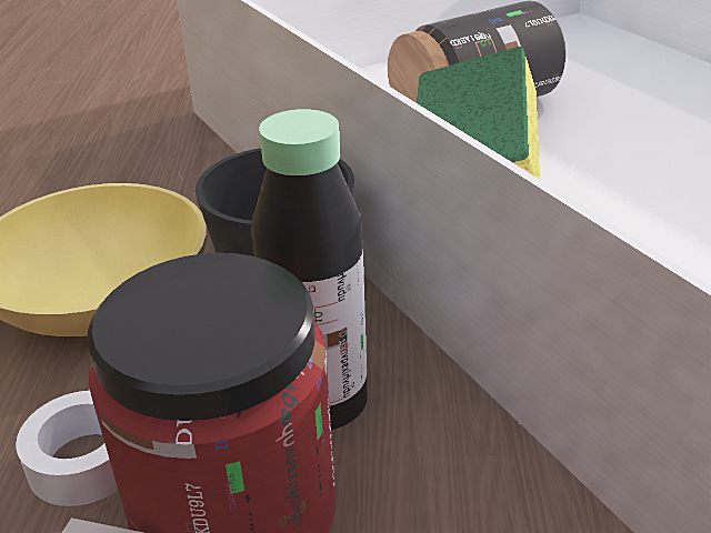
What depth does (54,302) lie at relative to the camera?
461mm

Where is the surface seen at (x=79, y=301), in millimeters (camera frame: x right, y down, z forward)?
(-150, 19, 461)

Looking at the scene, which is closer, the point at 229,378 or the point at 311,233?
the point at 229,378

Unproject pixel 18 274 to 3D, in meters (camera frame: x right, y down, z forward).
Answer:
(-0.187, 0.005, 0.470)

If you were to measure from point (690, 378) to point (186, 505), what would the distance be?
6.74 inches

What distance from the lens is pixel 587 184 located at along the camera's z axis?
54.9 cm

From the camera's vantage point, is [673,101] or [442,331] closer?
[442,331]

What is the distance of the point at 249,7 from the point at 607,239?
0.973 feet

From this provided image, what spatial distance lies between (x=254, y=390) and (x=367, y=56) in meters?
0.51

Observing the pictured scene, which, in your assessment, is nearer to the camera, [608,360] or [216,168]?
[608,360]

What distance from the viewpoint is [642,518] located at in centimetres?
32.4

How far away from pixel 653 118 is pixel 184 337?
0.47 metres

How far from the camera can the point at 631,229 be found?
0.50 metres

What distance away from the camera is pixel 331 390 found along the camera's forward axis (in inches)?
14.51

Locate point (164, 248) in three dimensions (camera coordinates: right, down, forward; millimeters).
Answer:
(-110, -11, 490)

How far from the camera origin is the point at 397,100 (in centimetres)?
38.7

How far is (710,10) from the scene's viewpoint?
69.2 cm

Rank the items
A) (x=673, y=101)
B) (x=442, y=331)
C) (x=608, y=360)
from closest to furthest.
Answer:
(x=608, y=360) → (x=442, y=331) → (x=673, y=101)

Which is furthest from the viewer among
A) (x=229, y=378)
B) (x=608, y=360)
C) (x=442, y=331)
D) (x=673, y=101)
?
(x=673, y=101)

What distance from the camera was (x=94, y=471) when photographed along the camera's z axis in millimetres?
345

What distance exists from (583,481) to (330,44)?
17.88 inches

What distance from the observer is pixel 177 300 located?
292 mm

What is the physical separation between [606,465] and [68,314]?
0.25 m
